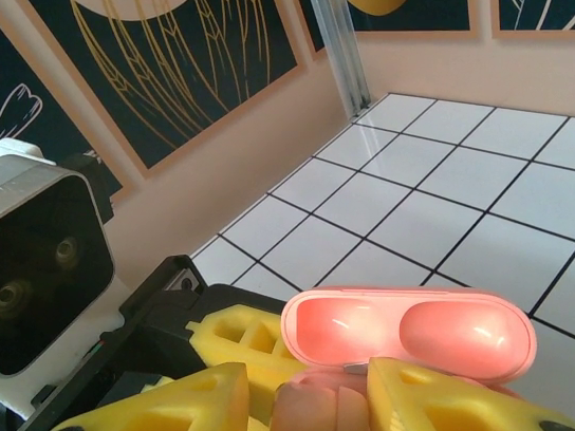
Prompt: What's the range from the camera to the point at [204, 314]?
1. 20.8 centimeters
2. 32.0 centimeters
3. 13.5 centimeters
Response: 3.

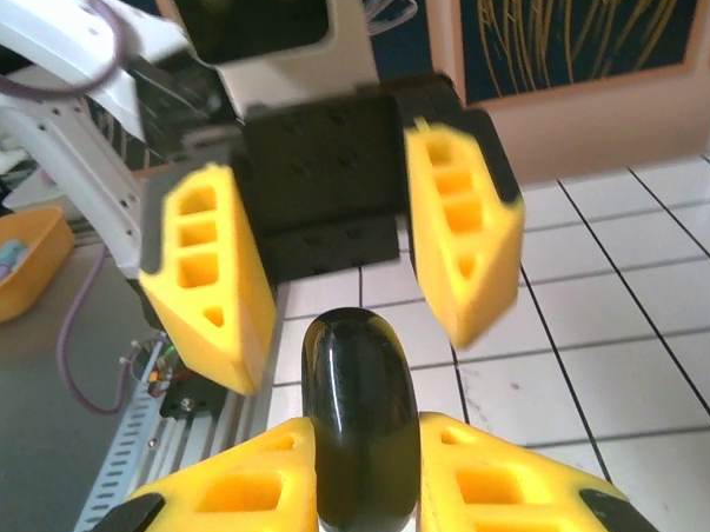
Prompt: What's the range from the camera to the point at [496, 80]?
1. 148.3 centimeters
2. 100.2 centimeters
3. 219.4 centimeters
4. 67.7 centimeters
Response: 4.

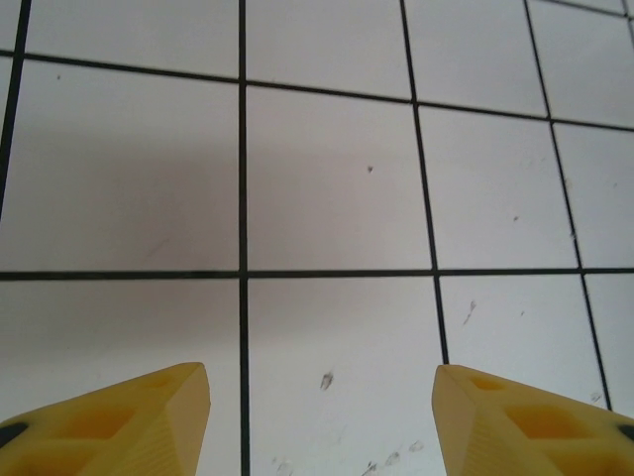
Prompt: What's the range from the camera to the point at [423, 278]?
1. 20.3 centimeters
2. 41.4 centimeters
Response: 1.

